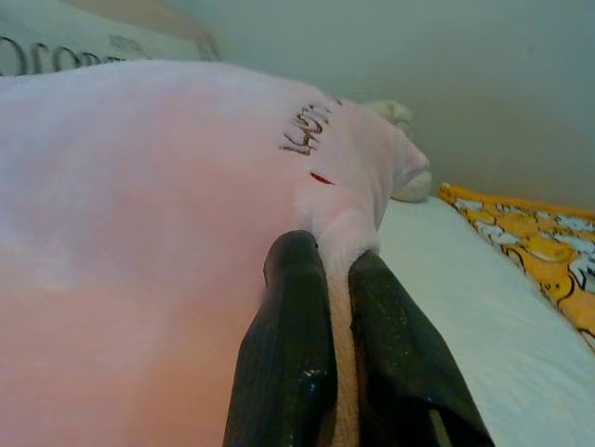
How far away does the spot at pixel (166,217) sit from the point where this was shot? It's about 12.3 cm away.
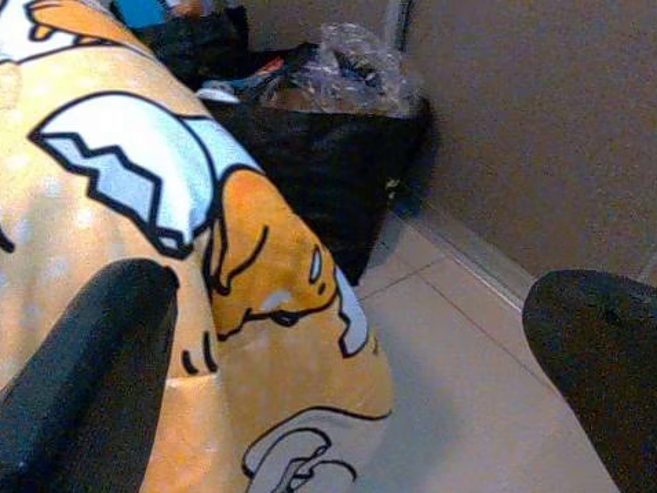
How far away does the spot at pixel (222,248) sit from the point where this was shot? It's about 35.2 cm away.
